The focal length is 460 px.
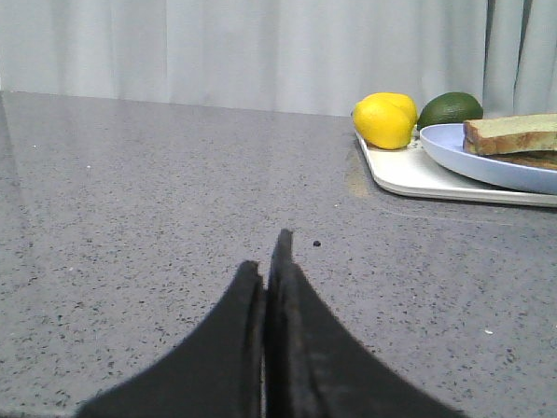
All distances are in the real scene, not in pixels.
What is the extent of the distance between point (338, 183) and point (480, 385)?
272 millimetres

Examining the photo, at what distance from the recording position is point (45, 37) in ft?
2.445

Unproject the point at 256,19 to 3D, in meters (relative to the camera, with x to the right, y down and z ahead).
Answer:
(-0.036, -0.302, 0.718)

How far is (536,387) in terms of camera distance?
226 millimetres

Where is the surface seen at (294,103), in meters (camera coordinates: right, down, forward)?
(0.027, -0.181, 0.774)

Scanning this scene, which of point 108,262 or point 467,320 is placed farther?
point 108,262

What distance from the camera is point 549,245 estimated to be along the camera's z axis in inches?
14.47

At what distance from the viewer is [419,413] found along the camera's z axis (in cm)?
6.1

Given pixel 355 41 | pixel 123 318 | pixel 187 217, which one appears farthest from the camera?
pixel 355 41

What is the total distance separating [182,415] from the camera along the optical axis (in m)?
0.056

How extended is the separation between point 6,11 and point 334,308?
29.84 inches

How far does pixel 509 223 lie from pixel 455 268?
0.112 metres

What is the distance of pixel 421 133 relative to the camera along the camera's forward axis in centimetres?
52.4

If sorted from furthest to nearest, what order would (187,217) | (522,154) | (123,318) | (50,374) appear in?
(522,154) > (187,217) > (123,318) > (50,374)

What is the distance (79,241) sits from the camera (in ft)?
1.078

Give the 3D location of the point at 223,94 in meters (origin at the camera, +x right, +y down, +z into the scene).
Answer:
(-0.093, -0.194, 0.767)

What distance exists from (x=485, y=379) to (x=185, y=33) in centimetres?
66.4

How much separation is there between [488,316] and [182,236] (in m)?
0.213

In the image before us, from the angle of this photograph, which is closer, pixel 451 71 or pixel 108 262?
pixel 108 262

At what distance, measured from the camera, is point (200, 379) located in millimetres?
67

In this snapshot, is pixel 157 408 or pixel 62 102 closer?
pixel 157 408

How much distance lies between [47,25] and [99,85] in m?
0.119

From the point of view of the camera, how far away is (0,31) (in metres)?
0.743
